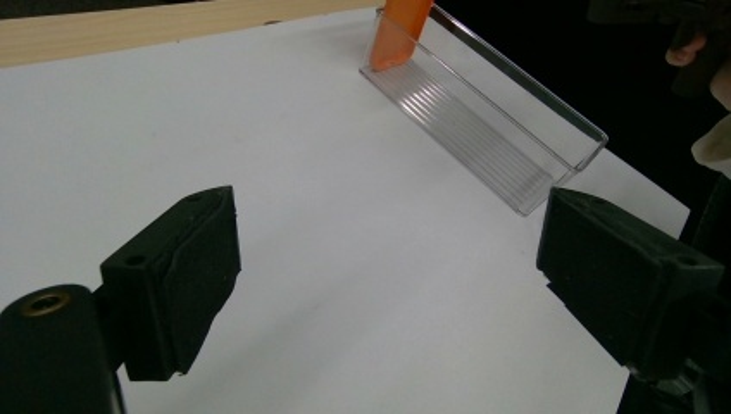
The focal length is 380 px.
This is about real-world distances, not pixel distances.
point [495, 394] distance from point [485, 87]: 34.3 cm
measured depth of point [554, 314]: 31.4 cm
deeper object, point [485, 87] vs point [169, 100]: Point [485, 87]
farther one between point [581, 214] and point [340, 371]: Point [340, 371]
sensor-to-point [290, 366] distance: 22.6 cm
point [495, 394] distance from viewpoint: 25.6 cm
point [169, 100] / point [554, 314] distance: 37.7 cm
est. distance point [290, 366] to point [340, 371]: 3.1 cm
